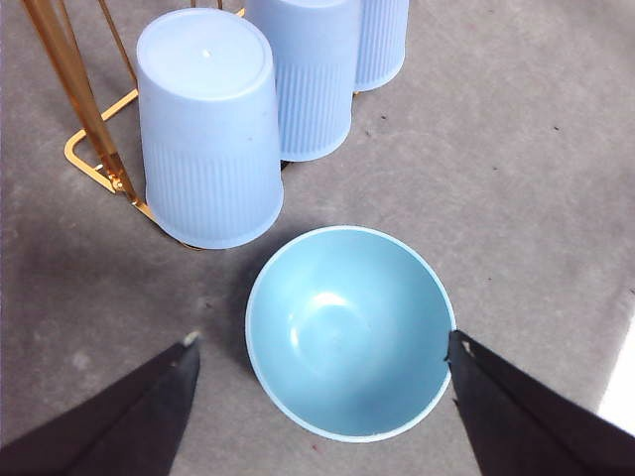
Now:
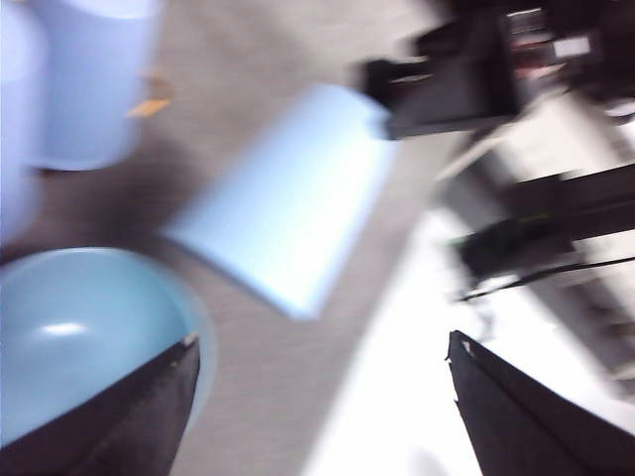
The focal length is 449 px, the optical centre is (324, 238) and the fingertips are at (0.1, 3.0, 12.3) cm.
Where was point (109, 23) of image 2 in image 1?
[324, 13]
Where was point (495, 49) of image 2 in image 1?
out of view
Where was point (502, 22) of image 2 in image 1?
out of view
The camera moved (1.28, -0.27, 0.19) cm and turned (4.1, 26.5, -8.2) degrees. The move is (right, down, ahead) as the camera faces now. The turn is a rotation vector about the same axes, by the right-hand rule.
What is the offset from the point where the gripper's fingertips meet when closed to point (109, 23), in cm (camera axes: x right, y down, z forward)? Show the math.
Match in image 1: (324, 13)
Lens distortion: small
Without the rotation = (324, 13) rotated by (-4.1, -26.5, 8.2) degrees = (139, 20)
Shift in x = 139 - 109 = 30 px
Pixels from centre = 139 - 324 = -185 px
Depth = (focal length * move right - pixels from centre * move ahead) / shift = (449 * 1.28 - (-185) * 0.19) / 30 = (574.72 - (-35.15)) / 30 = 609.87 / 30 = 20.3 cm
Right of the camera = (x - centre x) * depth / focal length = (109 - 324) * 20.3 / 449 = -9.7 cm
Down from the camera = (y - centre y) * depth / focal length = (23 - 238) * 20.3 / 449 = -9.7 cm
From the fingertips = (right, down, depth) - fingertips = (-9.7, -9.7, 20.3) - (0.1, 3.0, 12.3) = (-9.8, -12.7, 8.0) cm
Between the fingers? no
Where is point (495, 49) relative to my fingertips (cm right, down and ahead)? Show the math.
Match in image 1: out of view, so can't triangulate
Depth by eye: about 23.5 cm
Right of the camera: about 8.8 cm
Down from the camera: about -9.8 cm
From the fingertips = (right, down, depth) - fingertips = (8.8, -9.8, 23.5) - (0.1, 3.0, 12.3) = (8.7, -12.8, 11.2) cm
Between the fingers? no
